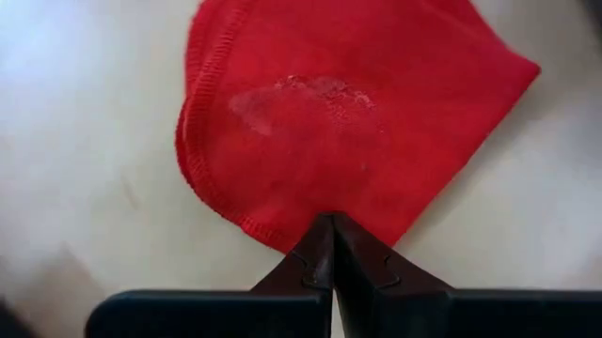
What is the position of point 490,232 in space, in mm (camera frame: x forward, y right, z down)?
(97, 60, 19)

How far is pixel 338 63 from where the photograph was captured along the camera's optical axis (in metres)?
0.107

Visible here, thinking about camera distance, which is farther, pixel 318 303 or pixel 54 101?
pixel 54 101

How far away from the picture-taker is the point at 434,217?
0.337ft

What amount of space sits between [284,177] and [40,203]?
0.086 metres

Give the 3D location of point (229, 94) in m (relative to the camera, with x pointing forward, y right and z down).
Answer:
(0.105, -0.026, -0.027)

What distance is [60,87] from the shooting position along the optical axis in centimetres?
10.1

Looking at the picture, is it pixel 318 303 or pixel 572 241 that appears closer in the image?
pixel 318 303

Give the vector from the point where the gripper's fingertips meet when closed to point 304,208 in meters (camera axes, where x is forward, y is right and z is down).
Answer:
(0.001, -0.010, -0.006)

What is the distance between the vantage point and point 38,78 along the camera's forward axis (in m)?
0.101

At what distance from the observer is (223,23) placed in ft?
0.341

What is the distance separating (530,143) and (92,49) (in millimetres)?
143

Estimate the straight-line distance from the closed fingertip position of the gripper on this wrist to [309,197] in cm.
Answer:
1.3

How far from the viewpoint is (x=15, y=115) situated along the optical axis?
0.103 metres

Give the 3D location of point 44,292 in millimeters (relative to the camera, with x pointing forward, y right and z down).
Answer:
(109, -94, 44)

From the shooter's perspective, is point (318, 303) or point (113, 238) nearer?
point (318, 303)

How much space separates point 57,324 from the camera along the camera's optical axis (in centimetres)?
11.0

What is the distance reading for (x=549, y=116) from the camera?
0.303 feet

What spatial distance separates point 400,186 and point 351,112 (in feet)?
0.103

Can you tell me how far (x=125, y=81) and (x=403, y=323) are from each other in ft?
0.346

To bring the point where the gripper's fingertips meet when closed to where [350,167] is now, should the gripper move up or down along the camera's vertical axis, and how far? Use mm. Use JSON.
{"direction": "up", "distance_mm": 21}

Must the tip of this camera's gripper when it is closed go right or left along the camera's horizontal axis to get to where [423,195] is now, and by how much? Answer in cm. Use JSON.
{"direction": "right", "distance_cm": 3.1}

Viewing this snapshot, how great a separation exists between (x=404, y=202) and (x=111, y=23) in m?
0.115

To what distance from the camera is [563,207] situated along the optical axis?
95 millimetres

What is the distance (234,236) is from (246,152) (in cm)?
3.0
